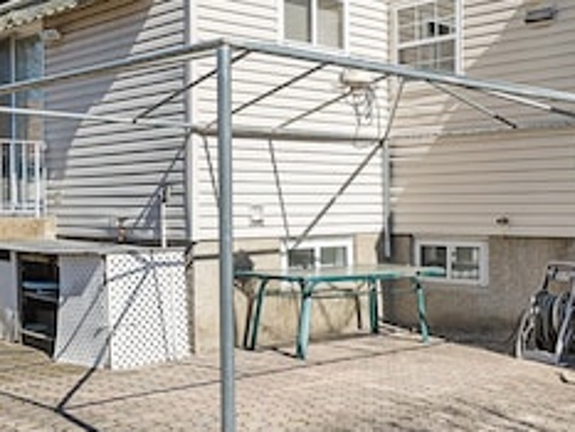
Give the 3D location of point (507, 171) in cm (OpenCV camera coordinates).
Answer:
(250, -50, 967)

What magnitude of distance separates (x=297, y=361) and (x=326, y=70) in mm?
3483

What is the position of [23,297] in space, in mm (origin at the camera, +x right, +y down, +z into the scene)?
(-2920, 910, 10265)

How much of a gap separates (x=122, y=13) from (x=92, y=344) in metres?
3.85

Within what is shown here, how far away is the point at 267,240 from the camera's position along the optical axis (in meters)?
9.92

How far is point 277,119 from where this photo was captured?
9.95 meters

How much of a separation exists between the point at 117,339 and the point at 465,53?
5.12 meters

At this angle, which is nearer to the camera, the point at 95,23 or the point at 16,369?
the point at 16,369

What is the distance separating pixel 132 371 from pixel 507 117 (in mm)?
4879

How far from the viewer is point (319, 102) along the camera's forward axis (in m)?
10.3

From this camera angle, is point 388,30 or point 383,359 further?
point 388,30

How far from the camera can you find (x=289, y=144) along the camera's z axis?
10045 millimetres

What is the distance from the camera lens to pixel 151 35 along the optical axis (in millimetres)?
9836

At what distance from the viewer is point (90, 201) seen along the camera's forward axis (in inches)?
423

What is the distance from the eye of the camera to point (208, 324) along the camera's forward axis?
949 centimetres

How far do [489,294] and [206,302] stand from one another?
3.27 metres

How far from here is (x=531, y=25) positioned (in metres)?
9.53

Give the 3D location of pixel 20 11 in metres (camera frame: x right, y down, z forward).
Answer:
(-3.23, -2.53, 11.19)

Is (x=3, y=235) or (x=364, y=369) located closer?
(x=364, y=369)

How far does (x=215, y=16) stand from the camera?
9.38m

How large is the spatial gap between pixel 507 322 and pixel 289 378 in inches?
121
